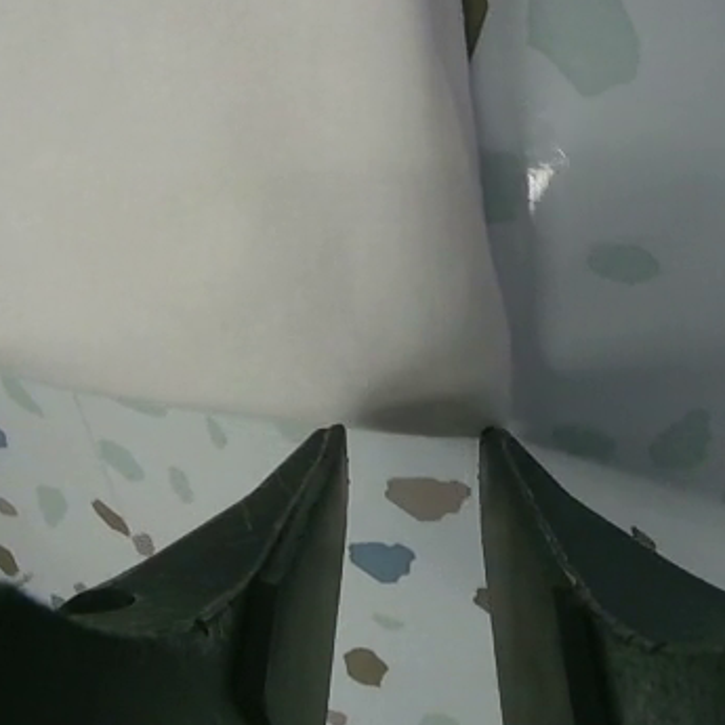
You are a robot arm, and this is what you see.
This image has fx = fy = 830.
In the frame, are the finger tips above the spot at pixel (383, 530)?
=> Yes.
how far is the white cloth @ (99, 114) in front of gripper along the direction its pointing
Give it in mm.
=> 42 millimetres forward.
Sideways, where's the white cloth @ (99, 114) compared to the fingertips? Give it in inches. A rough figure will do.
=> 2 inches to the left.
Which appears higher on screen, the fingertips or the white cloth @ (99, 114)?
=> The white cloth @ (99, 114).
